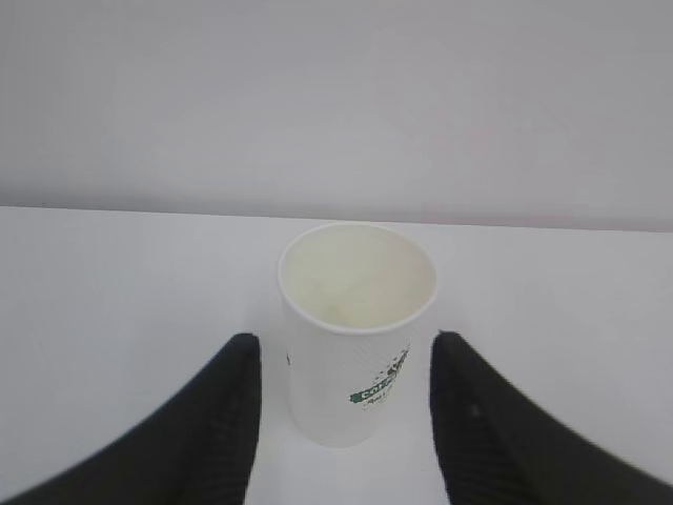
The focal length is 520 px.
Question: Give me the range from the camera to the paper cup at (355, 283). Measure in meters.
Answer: Maybe 0.321 m.

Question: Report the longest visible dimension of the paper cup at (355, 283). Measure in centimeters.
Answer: It's 12.6 cm long.

